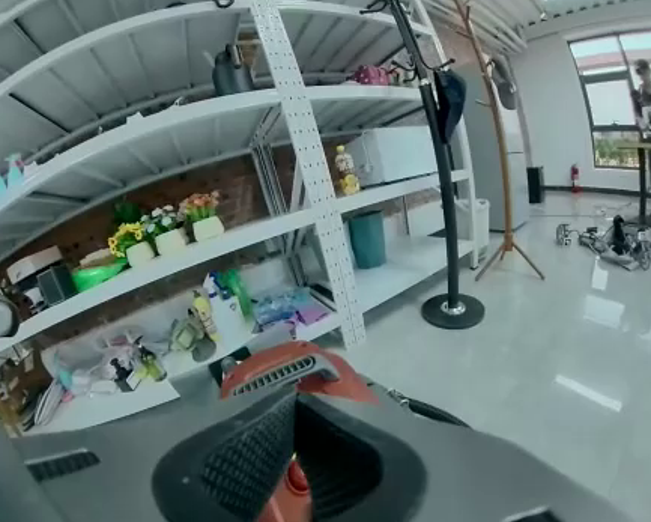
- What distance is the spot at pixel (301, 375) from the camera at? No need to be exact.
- The camera sees the spot at pixel (301, 375) at a depth of 24 centimeters.
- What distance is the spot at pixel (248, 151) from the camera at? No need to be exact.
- The camera sees the spot at pixel (248, 151) at a depth of 116 centimeters.
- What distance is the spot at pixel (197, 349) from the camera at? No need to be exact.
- The camera sees the spot at pixel (197, 349) at a depth of 79 centimeters.
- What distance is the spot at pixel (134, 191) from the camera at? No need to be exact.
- The camera sees the spot at pixel (134, 191) at a depth of 97 centimeters.
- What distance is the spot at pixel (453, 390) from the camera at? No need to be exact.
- The camera sees the spot at pixel (453, 390) at a depth of 62 centimeters.
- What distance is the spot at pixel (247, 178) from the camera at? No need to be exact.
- The camera sees the spot at pixel (247, 178) at a depth of 126 centimeters.
